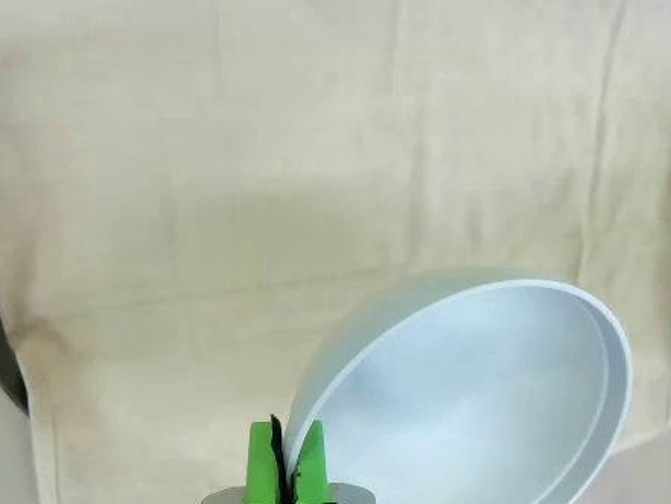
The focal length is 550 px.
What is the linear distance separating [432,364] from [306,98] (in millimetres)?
128

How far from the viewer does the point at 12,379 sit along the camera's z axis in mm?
203

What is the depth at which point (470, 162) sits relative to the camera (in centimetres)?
26.2

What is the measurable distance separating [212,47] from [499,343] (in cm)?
16.2

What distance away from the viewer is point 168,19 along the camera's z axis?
20.9 cm

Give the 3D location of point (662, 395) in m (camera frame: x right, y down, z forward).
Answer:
(0.227, 0.094, 0.327)

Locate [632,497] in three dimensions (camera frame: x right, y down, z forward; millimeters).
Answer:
(254, 202, 389)

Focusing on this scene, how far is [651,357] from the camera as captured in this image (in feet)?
1.06

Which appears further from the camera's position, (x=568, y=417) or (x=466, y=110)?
(x=466, y=110)

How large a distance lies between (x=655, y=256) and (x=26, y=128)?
349mm

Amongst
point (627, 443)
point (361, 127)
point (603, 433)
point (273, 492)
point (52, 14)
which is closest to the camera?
point (273, 492)

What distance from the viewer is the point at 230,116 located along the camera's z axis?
0.23 meters

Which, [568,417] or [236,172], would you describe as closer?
[568,417]

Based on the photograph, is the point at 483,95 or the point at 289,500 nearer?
the point at 289,500

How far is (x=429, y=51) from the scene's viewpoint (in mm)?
241

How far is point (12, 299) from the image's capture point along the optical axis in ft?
0.69

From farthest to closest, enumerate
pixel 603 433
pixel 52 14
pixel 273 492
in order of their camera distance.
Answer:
pixel 52 14
pixel 603 433
pixel 273 492

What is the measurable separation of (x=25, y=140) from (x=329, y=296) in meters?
0.15

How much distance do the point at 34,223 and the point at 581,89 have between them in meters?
0.27

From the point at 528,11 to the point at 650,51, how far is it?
0.279 feet

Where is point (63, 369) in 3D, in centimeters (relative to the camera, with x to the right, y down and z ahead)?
(-12.4, 5.1, 22.7)

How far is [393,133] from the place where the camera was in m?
0.25

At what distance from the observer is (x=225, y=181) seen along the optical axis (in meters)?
0.23
